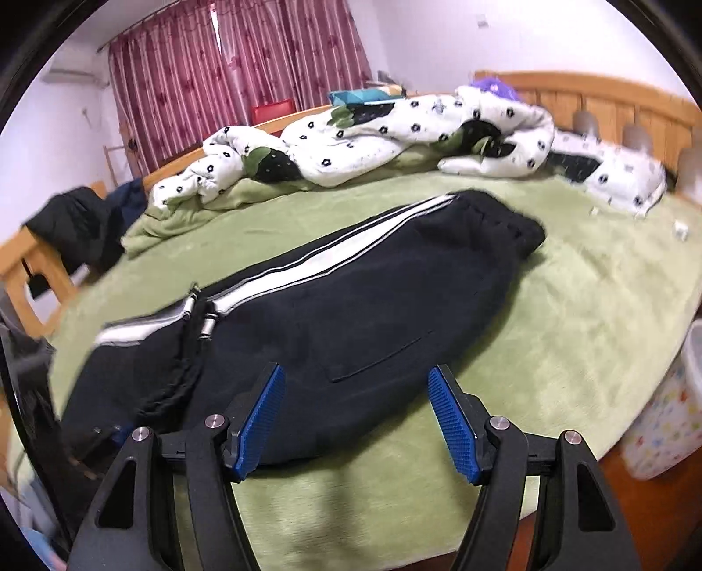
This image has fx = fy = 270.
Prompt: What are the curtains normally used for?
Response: They are used to cover a window and block light.

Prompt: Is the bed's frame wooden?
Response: Yes, it looks wooden.

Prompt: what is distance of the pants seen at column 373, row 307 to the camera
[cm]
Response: 25.9 centimeters.

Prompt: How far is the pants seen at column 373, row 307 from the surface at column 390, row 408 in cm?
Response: 11.0 centimeters.

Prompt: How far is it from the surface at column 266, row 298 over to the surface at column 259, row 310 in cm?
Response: 2.7 centimeters.

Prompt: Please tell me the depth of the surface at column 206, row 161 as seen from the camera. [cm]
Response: 67.1 centimeters.

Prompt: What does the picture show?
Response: A gripper with blue pads is in front of black pants with a white stripe, lying on a bed with a green cover.

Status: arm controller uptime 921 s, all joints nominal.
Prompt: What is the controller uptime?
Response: The controller uptime is 921 s.

